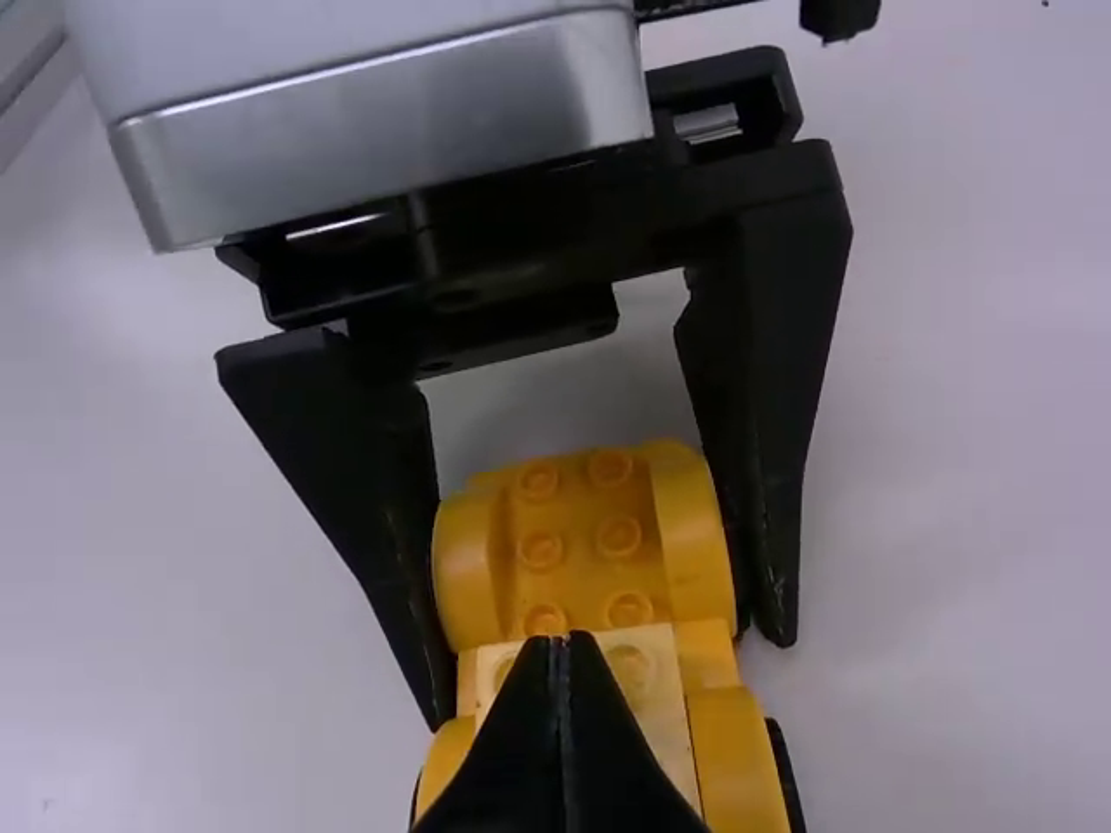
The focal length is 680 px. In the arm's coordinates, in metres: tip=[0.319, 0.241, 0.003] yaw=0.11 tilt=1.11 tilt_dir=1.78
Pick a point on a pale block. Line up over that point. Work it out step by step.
Pale block: pixel (651, 667)
Going straight down, the gripper lands at: (608, 743)
Gap right in the image ~ 0.012 m
Gap up in the image ~ 0.005 m
Image right, in the arm's axes = (cos(yaw), sin(yaw)) = (cos(0.11), sin(0.11)) = (0.994, 0.110)
Image up, in the arm's axes = (-sin(yaw), cos(yaw)) = (-0.110, 0.994)
Move = gap right * image right + gap up * image up = 0.012 * (0.994, 0.110) + 0.005 * (-0.110, 0.994) = (0.011, 0.006) m
Goal = tip + move = (0.319, 0.241) + (0.011, 0.006) = (0.330, 0.247) m
Distance to move = sqrt(0.011**2 + 0.006**2) = 0.013 m
Lined up already (within 0.02 m)? 0.013 < 0.02, so yes
